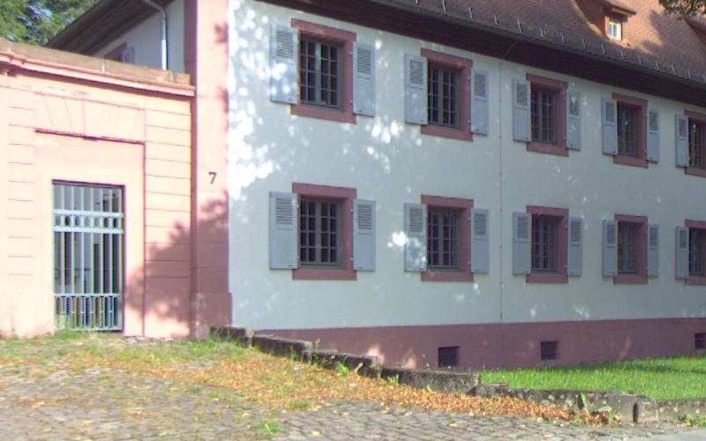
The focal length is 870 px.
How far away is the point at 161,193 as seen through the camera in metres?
15.6

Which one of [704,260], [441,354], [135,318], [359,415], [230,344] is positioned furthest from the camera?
[704,260]

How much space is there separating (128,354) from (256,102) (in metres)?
5.38

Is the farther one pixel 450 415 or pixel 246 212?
pixel 246 212

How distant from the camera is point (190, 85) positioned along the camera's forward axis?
51.8 ft

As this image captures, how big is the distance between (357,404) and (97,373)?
12.0 feet

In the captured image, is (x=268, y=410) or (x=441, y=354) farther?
(x=441, y=354)

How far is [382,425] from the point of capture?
27.3 ft

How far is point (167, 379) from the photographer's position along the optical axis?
11.0m

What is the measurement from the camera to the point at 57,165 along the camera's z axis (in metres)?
14.8

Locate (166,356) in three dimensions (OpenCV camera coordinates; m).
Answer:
(-2.63, 1.89, 12.91)

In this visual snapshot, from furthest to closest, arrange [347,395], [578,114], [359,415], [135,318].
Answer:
1. [578,114]
2. [135,318]
3. [347,395]
4. [359,415]

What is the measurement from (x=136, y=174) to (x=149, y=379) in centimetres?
532

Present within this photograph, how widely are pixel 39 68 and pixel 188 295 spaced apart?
4.16m

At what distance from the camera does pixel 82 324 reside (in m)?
17.5

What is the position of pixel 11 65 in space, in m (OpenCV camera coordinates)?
(-5.11, -2.24, 14.42)

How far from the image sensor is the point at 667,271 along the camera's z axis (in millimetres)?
22577

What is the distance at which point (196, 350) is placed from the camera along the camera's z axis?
45.5 ft

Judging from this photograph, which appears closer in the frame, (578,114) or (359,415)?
(359,415)

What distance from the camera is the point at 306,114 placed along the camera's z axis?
16.9m

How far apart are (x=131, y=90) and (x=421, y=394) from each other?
8061mm

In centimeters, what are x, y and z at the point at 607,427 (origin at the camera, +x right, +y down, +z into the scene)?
(258, 202, 851)

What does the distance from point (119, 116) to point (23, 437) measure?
27.7 feet
